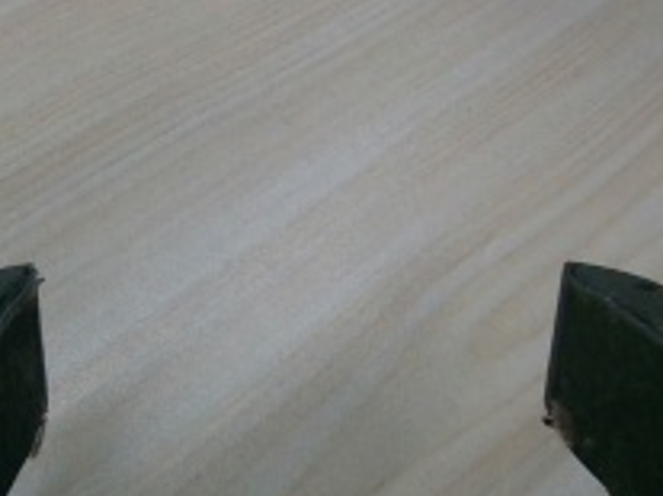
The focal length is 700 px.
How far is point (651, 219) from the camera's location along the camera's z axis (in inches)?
6.41

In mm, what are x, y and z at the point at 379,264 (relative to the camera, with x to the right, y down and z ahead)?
(9, 3, 143)

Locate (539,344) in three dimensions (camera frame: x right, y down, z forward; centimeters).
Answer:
(4.0, 1.9, 14.2)

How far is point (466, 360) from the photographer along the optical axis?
137 mm

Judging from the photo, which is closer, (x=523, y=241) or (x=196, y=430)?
(x=196, y=430)

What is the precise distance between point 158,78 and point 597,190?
0.10m

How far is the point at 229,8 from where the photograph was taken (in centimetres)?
16.7

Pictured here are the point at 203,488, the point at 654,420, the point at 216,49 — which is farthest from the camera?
the point at 216,49

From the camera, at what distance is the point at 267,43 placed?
0.17 meters

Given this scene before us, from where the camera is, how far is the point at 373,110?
0.16 metres

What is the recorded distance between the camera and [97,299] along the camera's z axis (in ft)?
0.41

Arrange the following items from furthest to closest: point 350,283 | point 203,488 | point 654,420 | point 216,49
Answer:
1. point 216,49
2. point 350,283
3. point 203,488
4. point 654,420

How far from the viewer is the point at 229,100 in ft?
0.51

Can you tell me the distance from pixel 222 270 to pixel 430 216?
0.05m

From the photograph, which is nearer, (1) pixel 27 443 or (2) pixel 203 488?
(1) pixel 27 443

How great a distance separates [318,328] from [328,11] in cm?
8.4

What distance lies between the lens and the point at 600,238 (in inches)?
6.19

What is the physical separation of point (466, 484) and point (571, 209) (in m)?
0.07

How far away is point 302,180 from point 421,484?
65 mm

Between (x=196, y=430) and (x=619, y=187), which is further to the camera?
(x=619, y=187)

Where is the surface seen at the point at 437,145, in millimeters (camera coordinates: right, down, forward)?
(23, -23, 160)

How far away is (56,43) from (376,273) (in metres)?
0.09

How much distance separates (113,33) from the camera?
6.18 inches
